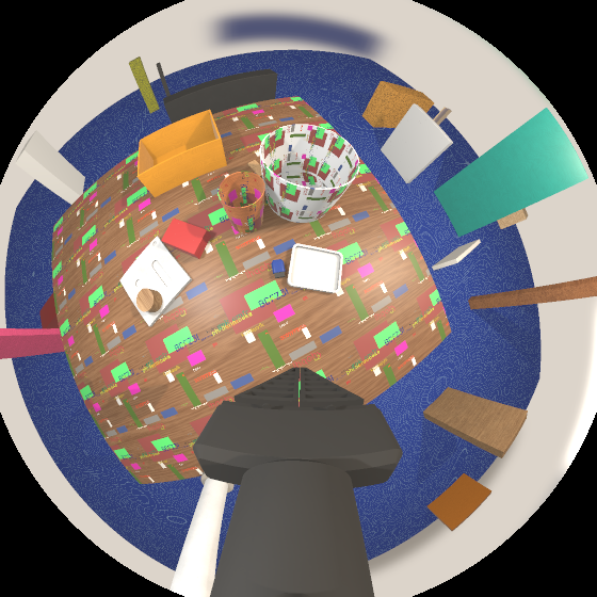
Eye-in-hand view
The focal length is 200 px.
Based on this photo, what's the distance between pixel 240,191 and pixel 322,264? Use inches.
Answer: 9.4 inches.
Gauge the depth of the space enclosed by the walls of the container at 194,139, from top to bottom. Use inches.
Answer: 3.8 inches.
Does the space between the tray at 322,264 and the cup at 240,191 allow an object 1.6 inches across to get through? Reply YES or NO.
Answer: YES.
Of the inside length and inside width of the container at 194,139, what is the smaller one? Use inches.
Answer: 6.5 inches.
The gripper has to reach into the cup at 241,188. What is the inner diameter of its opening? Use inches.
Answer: 3.2 inches.
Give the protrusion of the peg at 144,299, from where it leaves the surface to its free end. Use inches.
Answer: 1.5 inches.
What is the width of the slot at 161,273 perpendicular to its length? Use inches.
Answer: 0.8 inches.
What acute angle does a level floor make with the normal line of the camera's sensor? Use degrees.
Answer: 80 degrees.
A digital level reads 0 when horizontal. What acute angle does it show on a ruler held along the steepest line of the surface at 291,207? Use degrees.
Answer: 84 degrees.
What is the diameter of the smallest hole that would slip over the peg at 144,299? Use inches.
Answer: 1.9 inches.
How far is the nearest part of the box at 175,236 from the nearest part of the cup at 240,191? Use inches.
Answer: 2.1 inches.
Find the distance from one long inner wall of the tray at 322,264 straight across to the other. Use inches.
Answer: 3.3 inches.
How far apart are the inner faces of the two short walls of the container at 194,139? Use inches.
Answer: 8.2 inches.
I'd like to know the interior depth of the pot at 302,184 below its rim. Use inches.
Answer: 5.9 inches.
